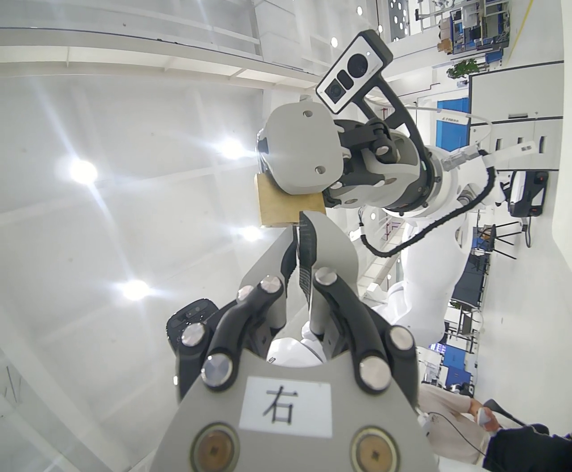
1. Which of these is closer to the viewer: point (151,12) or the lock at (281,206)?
The lock at (281,206)
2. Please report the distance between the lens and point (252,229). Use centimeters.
About 358.0 cm
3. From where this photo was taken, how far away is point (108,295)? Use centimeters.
About 226.9 cm
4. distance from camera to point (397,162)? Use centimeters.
About 17.1 cm
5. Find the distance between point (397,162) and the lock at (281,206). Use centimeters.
About 10.4 cm
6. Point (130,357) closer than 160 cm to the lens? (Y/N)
N
